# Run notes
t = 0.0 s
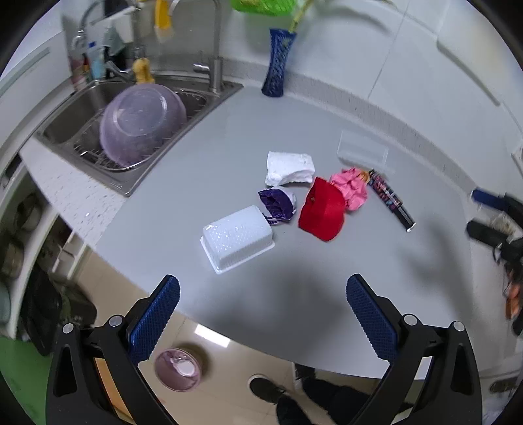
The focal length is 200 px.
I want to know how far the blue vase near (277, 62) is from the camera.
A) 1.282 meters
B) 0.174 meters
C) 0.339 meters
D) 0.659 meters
C
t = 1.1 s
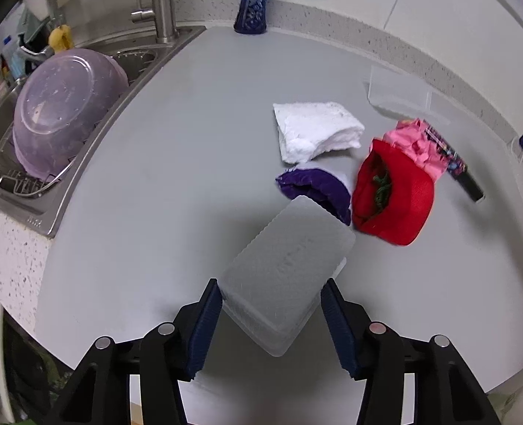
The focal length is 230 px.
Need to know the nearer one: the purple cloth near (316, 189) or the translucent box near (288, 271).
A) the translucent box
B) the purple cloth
A
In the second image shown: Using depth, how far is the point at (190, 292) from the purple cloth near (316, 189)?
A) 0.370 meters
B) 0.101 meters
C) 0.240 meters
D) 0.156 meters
B
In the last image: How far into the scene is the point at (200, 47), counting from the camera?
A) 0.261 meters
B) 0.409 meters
A
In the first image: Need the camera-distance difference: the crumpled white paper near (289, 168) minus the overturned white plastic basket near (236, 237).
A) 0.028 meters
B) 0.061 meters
B
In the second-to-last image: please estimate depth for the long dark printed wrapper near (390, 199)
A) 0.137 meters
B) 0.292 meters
B
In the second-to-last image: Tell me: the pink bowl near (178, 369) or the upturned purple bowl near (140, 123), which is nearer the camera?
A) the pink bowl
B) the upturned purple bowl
B
